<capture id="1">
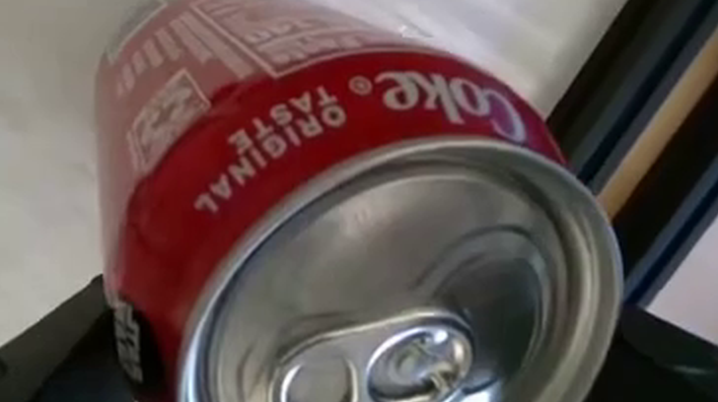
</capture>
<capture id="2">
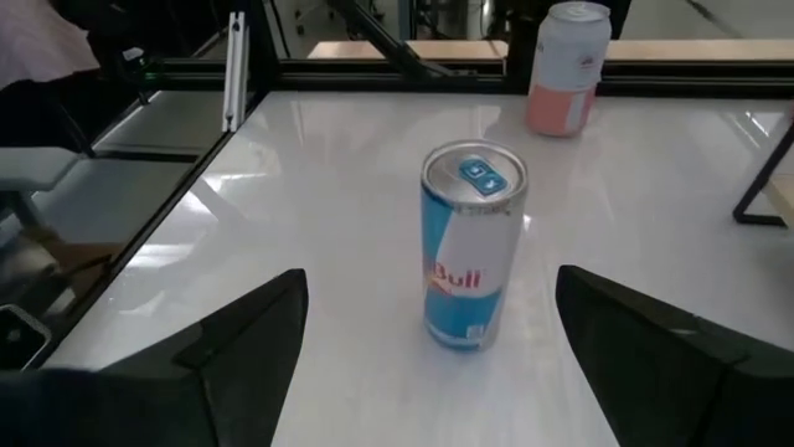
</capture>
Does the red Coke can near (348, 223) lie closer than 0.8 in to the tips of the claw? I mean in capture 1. No.
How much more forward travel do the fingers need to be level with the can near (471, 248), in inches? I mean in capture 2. 3.4 in.
